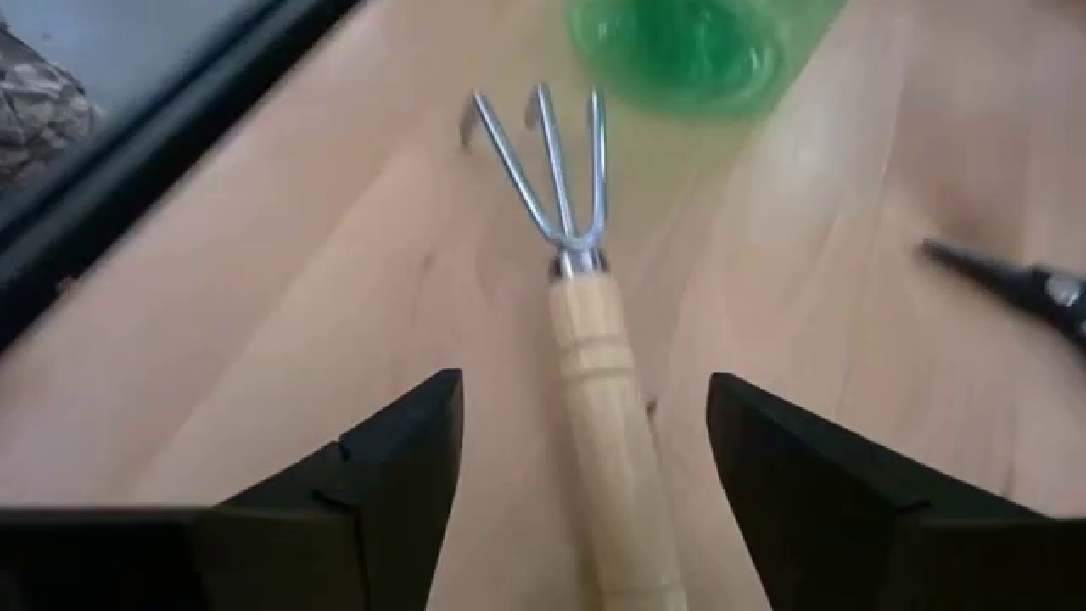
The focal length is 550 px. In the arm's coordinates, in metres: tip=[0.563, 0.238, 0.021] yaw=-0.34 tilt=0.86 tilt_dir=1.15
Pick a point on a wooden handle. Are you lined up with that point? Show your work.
Wooden handle: pixel (604, 404)
Where the gripper would land if lowered vertically: (584, 414)
Error right in the picture ~ 0.005 m
Error up in the picture ~ 0.002 m
Picture right, in the arm's axes = (cos(yaw), sin(yaw)) = (cos(-0.34), sin(-0.34)) = (0.943, -0.333)
Picture up, in the arm's axes = (-sin(yaw), cos(yaw)) = (0.333, 0.943)
Move = error right * picture right + error up * picture up = 0.005 * (0.943, -0.333) + 0.002 * (0.333, 0.943) = (0.005, 0.000) m
Goal = tip + move = (0.563, 0.238) + (0.005, 0.000) = (0.568, 0.238) m
Distance to move = sqrt(0.005**2 + 0.000**2) = 0.005 m
Lined up (within 0.02 m)? 0.005 < 0.02, so yes
